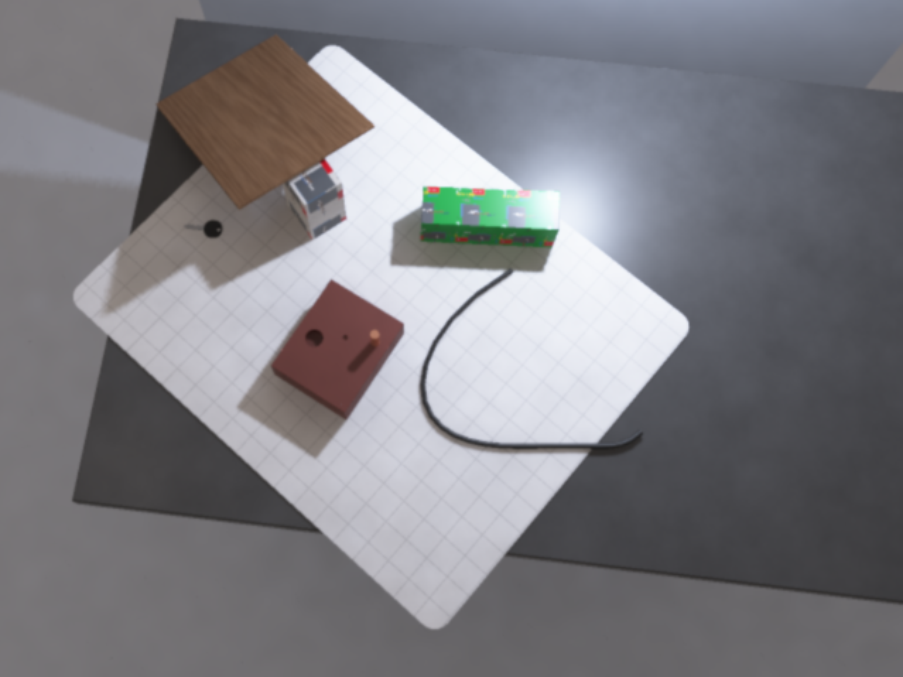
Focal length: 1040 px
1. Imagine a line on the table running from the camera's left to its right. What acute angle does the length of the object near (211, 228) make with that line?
Approx. 7°.
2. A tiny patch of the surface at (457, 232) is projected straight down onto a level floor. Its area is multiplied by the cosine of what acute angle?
Approx. 89°.
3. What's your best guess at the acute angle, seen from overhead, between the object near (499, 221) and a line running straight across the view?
Approx. 2°.
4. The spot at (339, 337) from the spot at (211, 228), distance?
Approx. 213 millimeters.
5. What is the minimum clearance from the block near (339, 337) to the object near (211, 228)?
Approx. 148 millimeters.
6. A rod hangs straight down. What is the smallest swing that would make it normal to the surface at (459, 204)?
Approx. 0°.
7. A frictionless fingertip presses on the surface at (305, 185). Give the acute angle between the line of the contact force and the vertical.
Approx. 0°.
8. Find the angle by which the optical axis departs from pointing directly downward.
Approx. 16°.
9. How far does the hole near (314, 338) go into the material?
Approx. 10 millimeters.
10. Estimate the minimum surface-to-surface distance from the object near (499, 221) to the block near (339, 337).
Approx. 103 millimeters.
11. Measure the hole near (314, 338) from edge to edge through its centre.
Approx. 20 millimeters.
